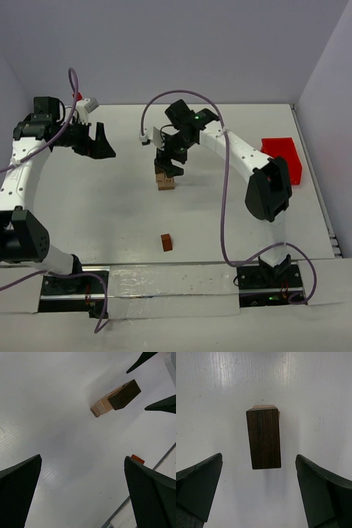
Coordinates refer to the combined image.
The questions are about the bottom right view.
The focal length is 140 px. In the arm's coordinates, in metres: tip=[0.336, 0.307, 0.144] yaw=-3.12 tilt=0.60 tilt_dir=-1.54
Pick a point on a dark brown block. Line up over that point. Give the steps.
Dark brown block: at (263, 438)
Going straight down, the gripper lands at: (258, 457)
Error right in the picture ≈ 0.006 m
Error up in the picture ≈ 0.021 m
Picture right, in the arm's axes = (cos(yaw), sin(yaw)) = (cos(-3.12), sin(-3.12)) = (-1.000, -0.022)
Picture up, in the arm's axes = (-sin(yaw), cos(yaw)) = (0.022, -1.000)
Move = error right × picture right + error up × picture up = 0.006 × (-1.000, -0.022) + 0.021 × (0.022, -1.000) = (-0.006, -0.021) m
New position = tip + move = (0.336, 0.307) + (-0.006, -0.021) = (0.330, 0.286) m
Length of the move = √((-0.006)² + (-0.021)²) = 0.022 m
Lined up already (within 0.02 m)? 0.022 ≥ 0.02, so no
